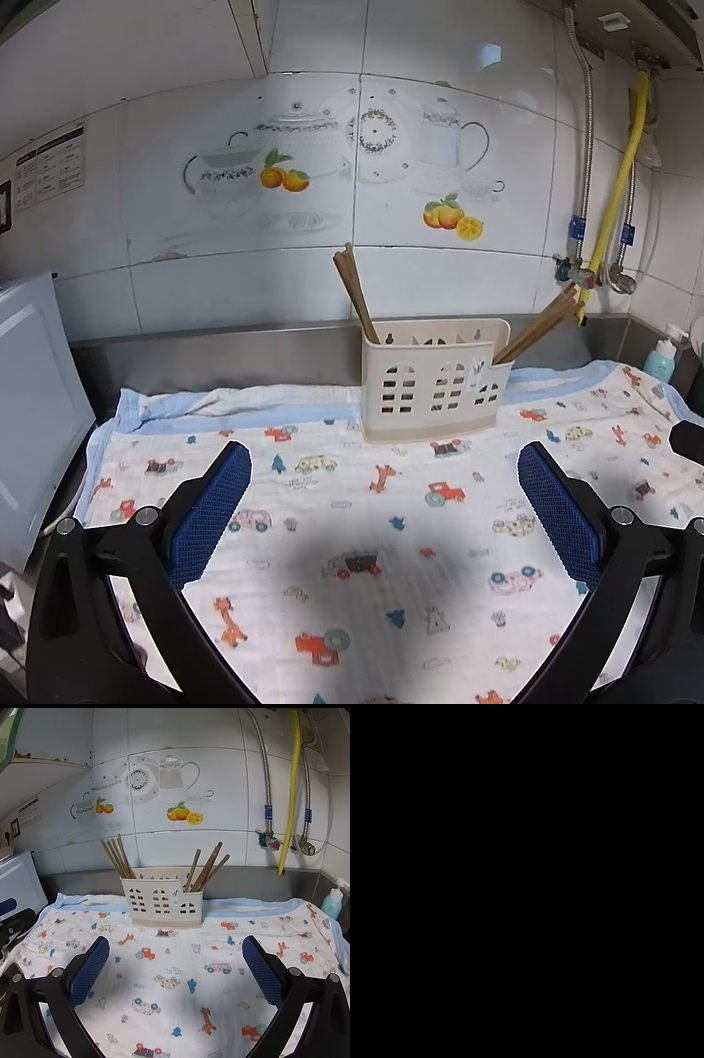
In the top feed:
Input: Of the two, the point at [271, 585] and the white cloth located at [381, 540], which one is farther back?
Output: the white cloth located at [381, 540]
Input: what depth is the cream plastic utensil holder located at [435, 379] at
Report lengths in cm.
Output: 37.7 centimetres
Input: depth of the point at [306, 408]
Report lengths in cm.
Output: 47.0 centimetres
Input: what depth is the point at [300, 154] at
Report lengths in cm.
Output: 37.4 centimetres
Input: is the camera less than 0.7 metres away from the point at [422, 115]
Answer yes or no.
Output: yes
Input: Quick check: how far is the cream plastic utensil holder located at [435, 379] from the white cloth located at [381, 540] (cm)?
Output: 19.0 centimetres
